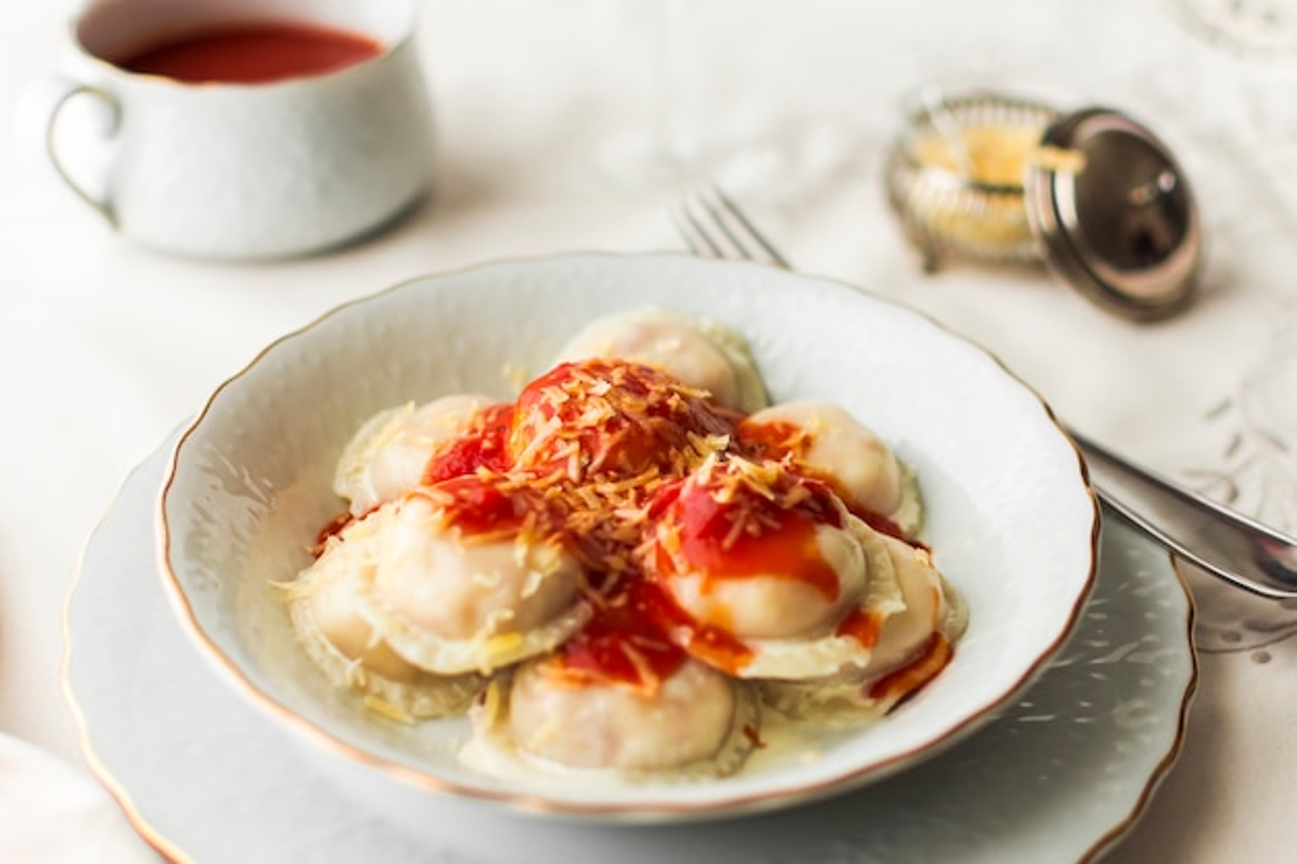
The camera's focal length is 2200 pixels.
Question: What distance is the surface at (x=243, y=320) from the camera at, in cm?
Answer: 63.8 centimeters

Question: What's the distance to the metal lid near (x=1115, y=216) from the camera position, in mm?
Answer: 641 millimeters

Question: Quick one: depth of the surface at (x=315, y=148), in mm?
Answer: 638 millimeters

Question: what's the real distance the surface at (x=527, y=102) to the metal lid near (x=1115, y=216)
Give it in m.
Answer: 0.217 meters

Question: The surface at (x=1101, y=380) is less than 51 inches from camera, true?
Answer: yes

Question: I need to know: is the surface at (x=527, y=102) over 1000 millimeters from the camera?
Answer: no

